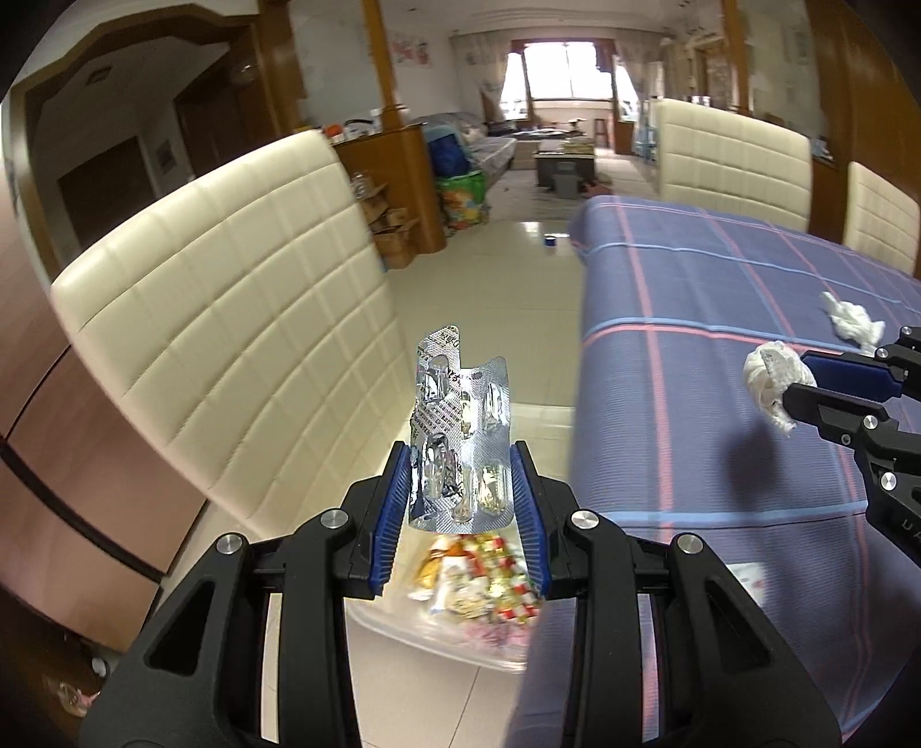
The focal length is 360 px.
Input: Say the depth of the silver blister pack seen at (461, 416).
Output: 116 millimeters
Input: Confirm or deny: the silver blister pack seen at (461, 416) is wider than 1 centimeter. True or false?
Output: True
